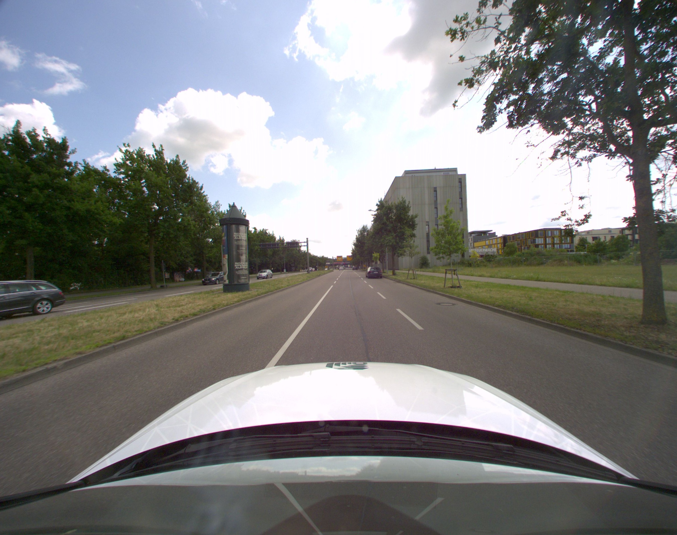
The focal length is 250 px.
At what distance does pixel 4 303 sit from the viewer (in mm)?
9331

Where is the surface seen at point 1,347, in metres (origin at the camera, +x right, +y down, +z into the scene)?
(-5.87, 1.38, 4.35)

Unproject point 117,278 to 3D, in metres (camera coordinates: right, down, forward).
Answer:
(-25.09, 1.32, 28.15)

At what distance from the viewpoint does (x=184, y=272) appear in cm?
4619

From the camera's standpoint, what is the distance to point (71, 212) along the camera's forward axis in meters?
16.5

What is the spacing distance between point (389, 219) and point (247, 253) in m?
23.3

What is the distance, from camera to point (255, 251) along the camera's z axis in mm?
47767

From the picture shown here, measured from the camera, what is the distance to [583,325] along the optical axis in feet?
17.9

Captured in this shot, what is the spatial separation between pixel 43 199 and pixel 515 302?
24554mm

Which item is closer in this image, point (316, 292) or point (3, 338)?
point (3, 338)

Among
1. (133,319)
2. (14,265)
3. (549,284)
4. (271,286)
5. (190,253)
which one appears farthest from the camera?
(190,253)

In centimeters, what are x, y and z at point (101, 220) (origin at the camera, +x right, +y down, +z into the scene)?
(-1680, -314, 1758)

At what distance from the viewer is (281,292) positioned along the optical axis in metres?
15.2

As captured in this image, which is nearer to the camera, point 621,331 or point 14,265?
point 621,331

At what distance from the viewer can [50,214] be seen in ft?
51.9

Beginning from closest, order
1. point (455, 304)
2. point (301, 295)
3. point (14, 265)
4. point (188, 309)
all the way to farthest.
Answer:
point (188, 309), point (455, 304), point (301, 295), point (14, 265)

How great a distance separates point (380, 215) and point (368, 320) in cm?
2764

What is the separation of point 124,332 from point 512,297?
12541 millimetres

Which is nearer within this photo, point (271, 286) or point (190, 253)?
point (271, 286)

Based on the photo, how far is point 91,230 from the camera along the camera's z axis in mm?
18601

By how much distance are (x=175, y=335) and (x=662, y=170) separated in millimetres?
11683

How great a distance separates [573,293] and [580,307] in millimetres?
3224

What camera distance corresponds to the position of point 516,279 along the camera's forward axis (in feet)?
61.5
